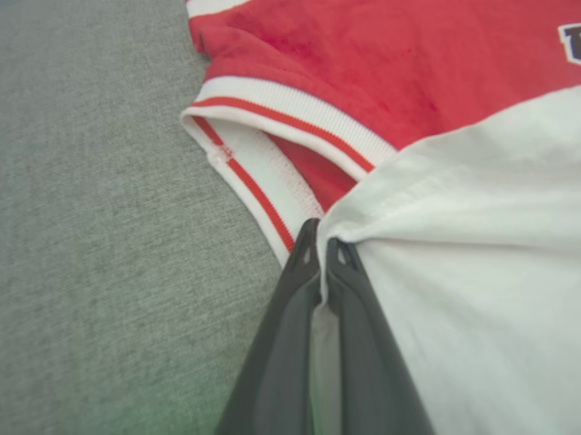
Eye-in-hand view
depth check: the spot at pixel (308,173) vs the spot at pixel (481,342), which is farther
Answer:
the spot at pixel (308,173)
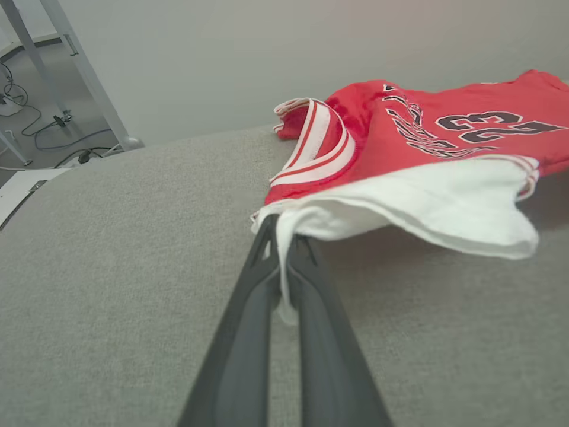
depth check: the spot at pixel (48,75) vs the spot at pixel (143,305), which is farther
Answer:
the spot at pixel (48,75)
